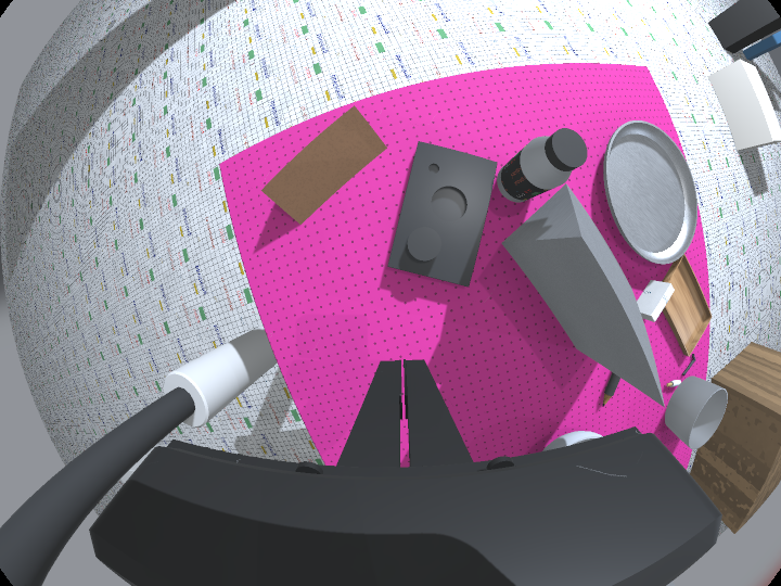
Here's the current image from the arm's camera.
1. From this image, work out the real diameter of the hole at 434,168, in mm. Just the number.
11
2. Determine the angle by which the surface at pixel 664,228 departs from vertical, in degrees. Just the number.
90
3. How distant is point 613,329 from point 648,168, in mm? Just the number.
268
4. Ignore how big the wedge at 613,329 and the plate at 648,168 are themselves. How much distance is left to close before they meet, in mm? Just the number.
22
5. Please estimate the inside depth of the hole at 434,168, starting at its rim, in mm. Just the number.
4
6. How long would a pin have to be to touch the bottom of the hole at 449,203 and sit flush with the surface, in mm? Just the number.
7
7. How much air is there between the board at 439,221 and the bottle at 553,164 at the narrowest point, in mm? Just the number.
6
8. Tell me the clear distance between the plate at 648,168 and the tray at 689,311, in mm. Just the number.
8
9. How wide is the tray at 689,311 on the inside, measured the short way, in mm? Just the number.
77
